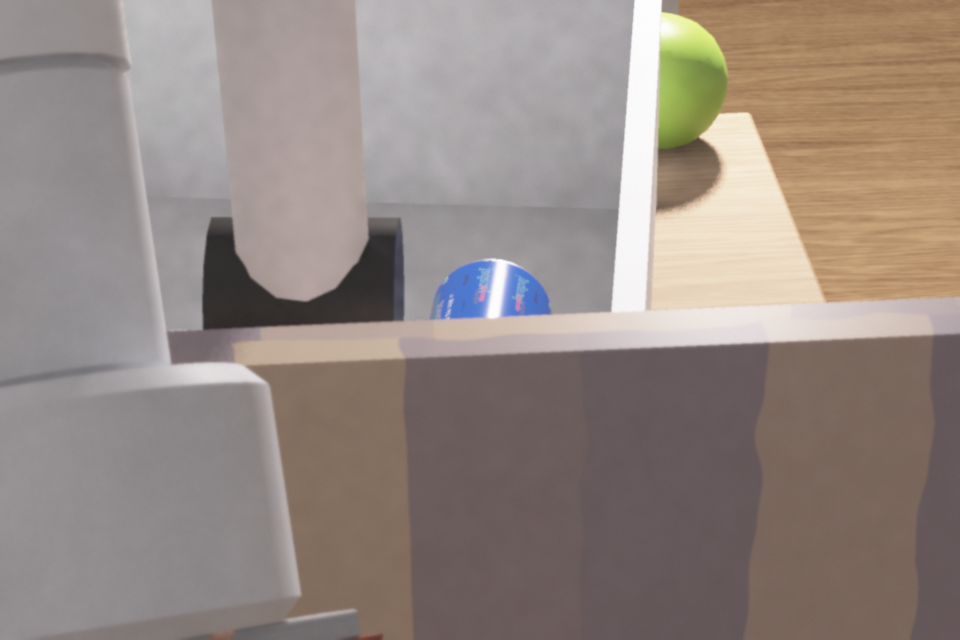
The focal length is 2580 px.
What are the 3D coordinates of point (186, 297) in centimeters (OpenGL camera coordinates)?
(-13.9, 1.1, -121.9)

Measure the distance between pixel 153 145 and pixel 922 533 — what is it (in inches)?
26.71

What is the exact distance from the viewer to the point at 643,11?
3.995 ft

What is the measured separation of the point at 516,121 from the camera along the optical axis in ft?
4.197

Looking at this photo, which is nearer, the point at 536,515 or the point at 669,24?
the point at 536,515

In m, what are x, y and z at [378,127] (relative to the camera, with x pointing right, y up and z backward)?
(-0.051, 0.096, -1.287)

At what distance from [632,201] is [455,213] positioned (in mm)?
268

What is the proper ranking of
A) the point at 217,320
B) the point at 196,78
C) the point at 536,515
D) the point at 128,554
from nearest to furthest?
the point at 128,554, the point at 536,515, the point at 217,320, the point at 196,78

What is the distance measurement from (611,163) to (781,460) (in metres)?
0.608

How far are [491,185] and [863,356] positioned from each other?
0.633 meters

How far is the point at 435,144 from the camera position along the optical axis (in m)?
1.289

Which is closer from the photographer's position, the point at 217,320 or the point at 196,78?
the point at 217,320

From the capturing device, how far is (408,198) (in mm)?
1304

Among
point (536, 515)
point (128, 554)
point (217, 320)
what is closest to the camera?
point (128, 554)

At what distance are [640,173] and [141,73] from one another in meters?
0.329

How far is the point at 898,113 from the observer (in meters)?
3.357

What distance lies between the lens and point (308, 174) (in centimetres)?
78.5

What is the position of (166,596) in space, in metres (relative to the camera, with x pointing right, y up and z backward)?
(-0.059, -0.052, -0.488)

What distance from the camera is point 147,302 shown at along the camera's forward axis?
1.711 feet

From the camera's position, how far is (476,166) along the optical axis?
50.90 inches

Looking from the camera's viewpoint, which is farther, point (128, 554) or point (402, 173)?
point (402, 173)

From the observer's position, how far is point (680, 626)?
71.3 centimetres

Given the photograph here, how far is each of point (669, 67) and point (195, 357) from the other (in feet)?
2.269
